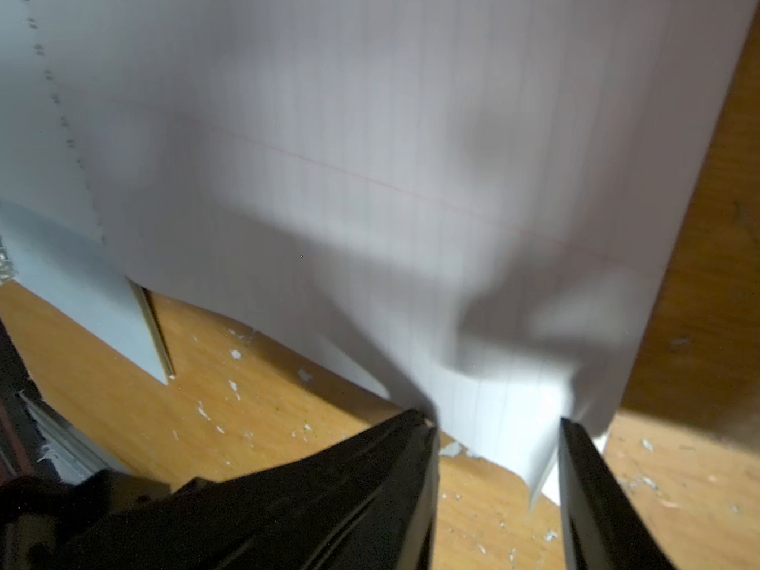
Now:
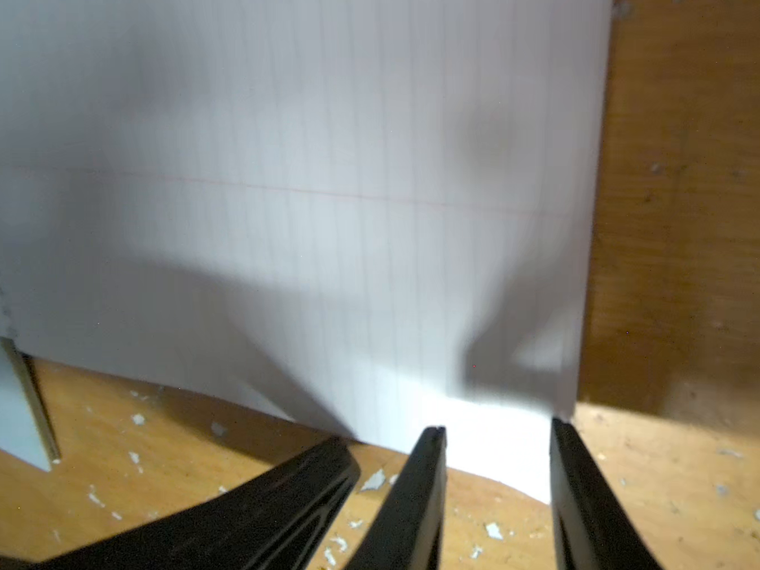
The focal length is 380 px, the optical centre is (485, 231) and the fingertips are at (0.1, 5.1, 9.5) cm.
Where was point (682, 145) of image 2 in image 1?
out of view
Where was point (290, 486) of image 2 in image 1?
[373, 455]
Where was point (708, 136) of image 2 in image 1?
out of view
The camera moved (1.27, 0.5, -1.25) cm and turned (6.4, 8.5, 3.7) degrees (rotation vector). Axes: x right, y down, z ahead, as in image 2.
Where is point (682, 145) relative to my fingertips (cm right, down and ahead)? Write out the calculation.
Same point in image 1: out of view, so can't triangulate
Estimated depth ≈ 8.0 cm
Right of the camera = (x - centre x) · depth / focal length = (682 - 485) · 8.0 / 380 = 4.1 cm
Down from the camera = (y - centre y) · depth / focal length = (145 - 231) · 8.0 / 380 = -1.8 cm
From the fingertips = (right, down, depth) - fingertips = (4.1, -1.8, 8.0) - (0.1, 5.1, 9.5) = (4.0, -6.9, -1.5) cm
Would closing now pinch that exact spot? no
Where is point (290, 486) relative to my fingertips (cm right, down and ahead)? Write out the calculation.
Same point in image 1: (373, 455)
Lens distortion: small
With the camera's turn undone = (373, 455) rotated by (-6.4, -8.5, -3.7) degrees = (315, 542)
Parallax in y = 542 - 486 = 56 px
Pixels from centre = 542 - 231 = 311 px
Depth = (focal length · move down - pixels from centre · move ahead) / parallax = (380 · 0.5 - 311 · (-1.25)) / 56 = (190 - (-388.75)) / 56 = 578.75 / 56 = 10.3 cm
Right of the camera ≈ -5.3 cm
Down from the camera ≈ 6.5 cm
From the fingertips = (right, down, depth) - fingertips = (-5.3, 6.5, 10.3) - (0.1, 5.1, 9.5) = (-5.4, 1.4, 0.8) cm
Would closing now pinch that exact spot? no
